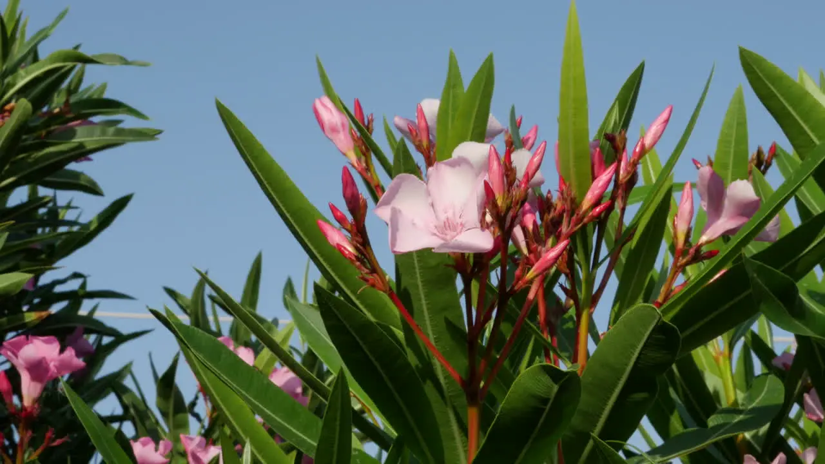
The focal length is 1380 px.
(1) What width must the gripper clear to close on the pink oleander flower at pixel (437, 210)?
(A) 40 mm
(B) 76 mm
(C) 12 mm
(D) 22 mm
Solution: (A)
(2) Camera-to-green leaf at pixel (304, 222) range?
(A) 795 mm
(B) 1118 mm
(C) 1574 mm
(D) 565 mm
Solution: (D)
(3) With the gripper opened to 20 mm, will the pink flower bud at pixel (683, 216) fit between the fingers?
(A) No
(B) Yes
Solution: (B)
(4) Please tell me the depth of the pink petal at pixel (406, 199) as seen from the camera.
(A) 826 mm
(B) 1284 mm
(C) 342 mm
(D) 531 mm
Solution: (D)
(5) How wide is the pink petal at pixel (406, 199), so I know how far to open the claw?
Solution: 19 mm
(6) distance camera the pink oleander flower at pixel (437, 210)
(A) 334 mm
(B) 520 mm
(C) 215 mm
Solution: (B)
(7) If you measured the pink flower bud at pixel (683, 216) with a tape, what would you get along its longest side?
(A) 71 mm
(B) 113 mm
(C) 45 mm
(D) 29 mm
Solution: (D)
(8) how far the pink petal at pixel (406, 199) from the pink flower bud at pixel (683, 216)
(A) 131 mm
(B) 245 mm
(C) 457 mm
(D) 855 mm
Solution: (A)
